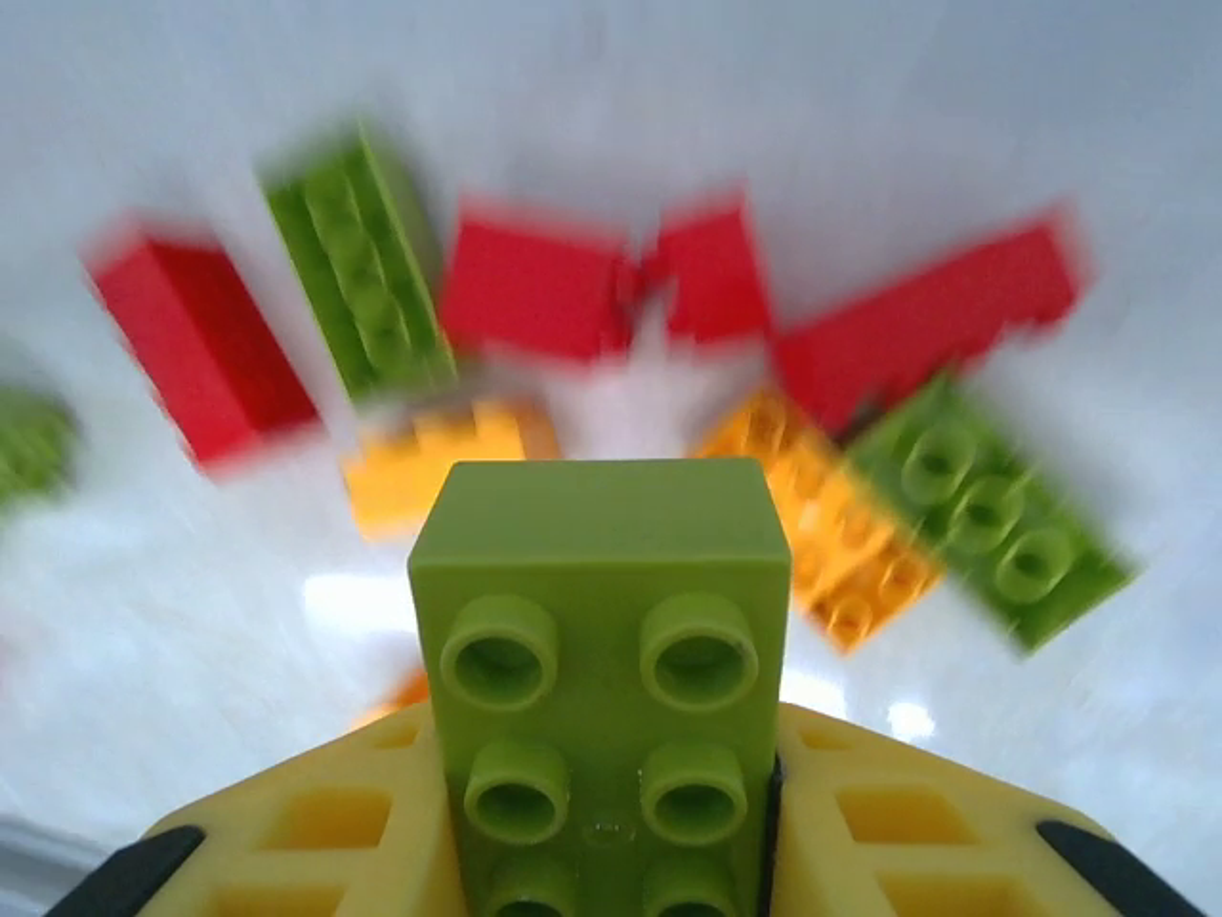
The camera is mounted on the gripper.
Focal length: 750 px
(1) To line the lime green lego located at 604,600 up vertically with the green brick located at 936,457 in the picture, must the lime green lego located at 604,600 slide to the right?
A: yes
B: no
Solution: A
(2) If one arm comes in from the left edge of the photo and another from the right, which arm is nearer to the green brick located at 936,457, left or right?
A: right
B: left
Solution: A
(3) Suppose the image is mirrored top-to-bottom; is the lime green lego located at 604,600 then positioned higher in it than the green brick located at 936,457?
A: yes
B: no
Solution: A
